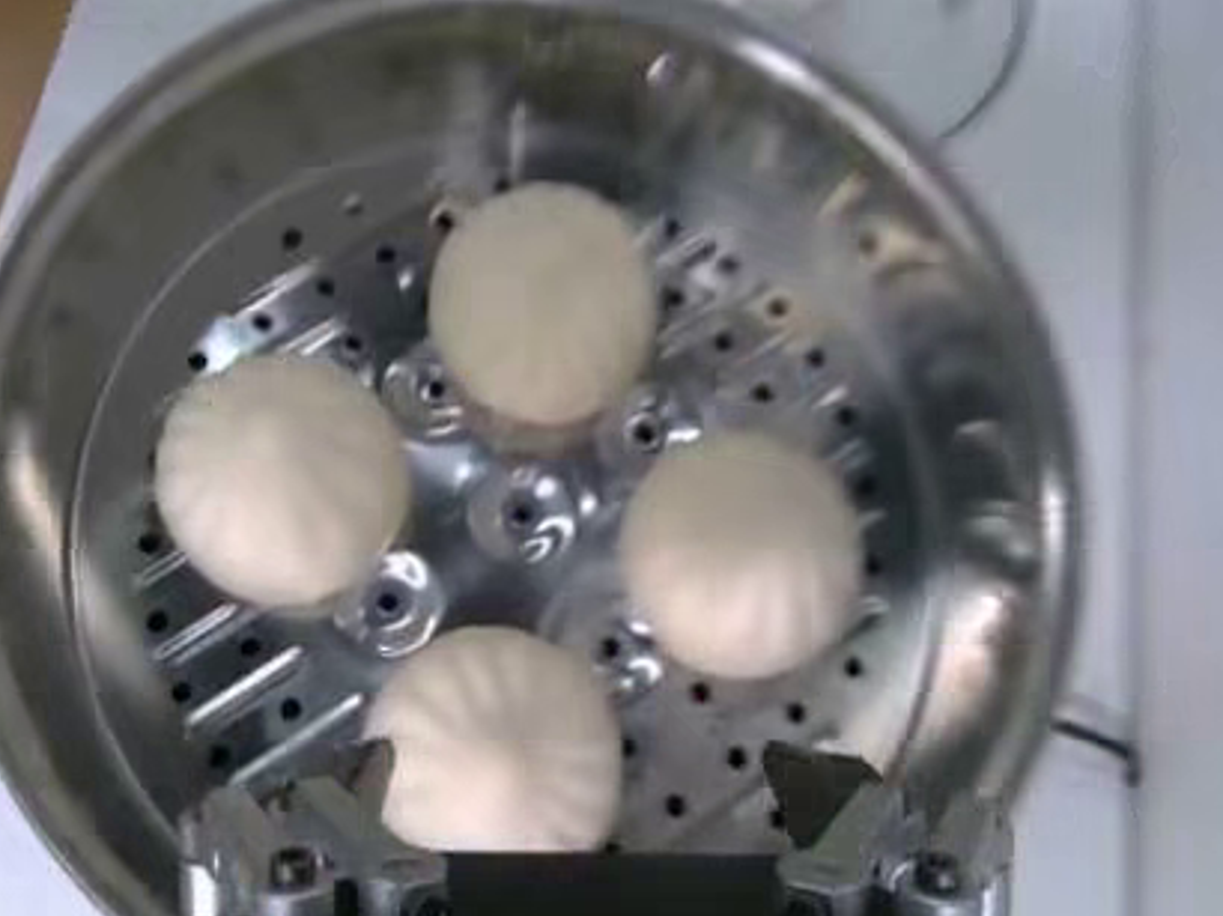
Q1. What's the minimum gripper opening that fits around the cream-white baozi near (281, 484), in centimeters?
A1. 7.1 centimeters

